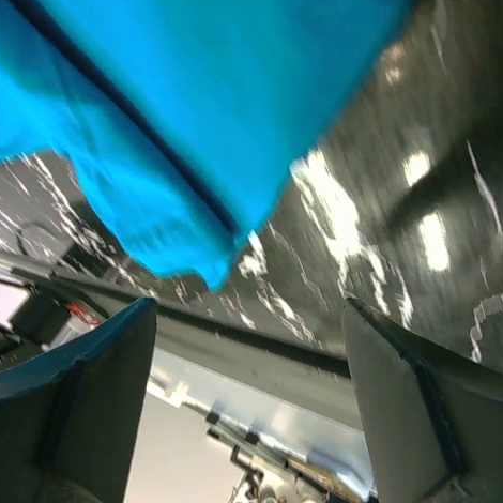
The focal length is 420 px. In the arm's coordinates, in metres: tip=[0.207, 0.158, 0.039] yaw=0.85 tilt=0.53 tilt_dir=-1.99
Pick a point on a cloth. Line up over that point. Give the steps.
Cloth: at (231, 80)
Going straight down, the gripper lands at: (291, 234)
Gap right in the picture ≈ -0.019 m
Gap up in the picture ≈ 0.067 m
Picture right, in the arm's axes = (cos(yaw), sin(yaw)) = (cos(0.85), sin(0.85)) = (0.660, 0.751)
Picture up, in the arm's axes = (-sin(yaw), cos(yaw)) = (-0.751, 0.660)
Move = gap right * picture right + gap up * picture up = -0.019 * (0.660, 0.751) + 0.067 * (-0.751, 0.660) = (-0.063, 0.030) m
Goal = tip + move = (0.207, 0.158) + (-0.063, 0.030) = (0.144, 0.188) m
Length of the move = sqrt((-0.063)^2 + 0.030^2) = 0.070 m
Lined up already (within 0.02 m)? 0.070 >= 0.02, so no
